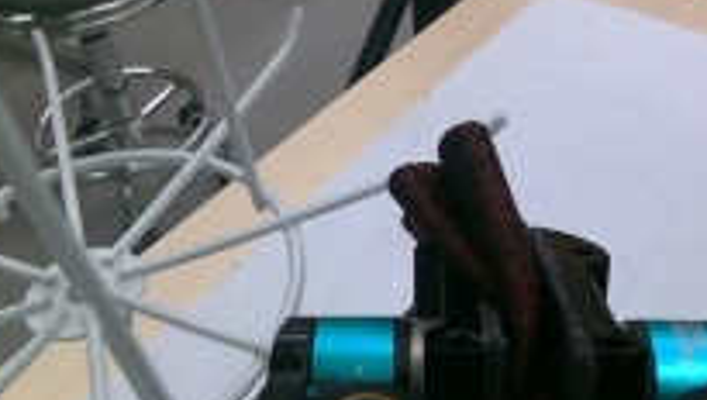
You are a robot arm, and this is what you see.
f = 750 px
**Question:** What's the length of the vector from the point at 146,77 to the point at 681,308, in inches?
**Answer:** 57.5 inches.

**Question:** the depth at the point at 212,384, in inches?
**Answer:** 15.6 inches.

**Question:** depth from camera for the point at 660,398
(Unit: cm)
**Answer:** 7.9 centimetres.

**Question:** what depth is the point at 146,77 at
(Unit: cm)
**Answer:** 168.3 centimetres.

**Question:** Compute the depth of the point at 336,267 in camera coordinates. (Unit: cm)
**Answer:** 44.8 centimetres.

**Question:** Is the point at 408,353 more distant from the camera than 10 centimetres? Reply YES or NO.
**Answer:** NO.

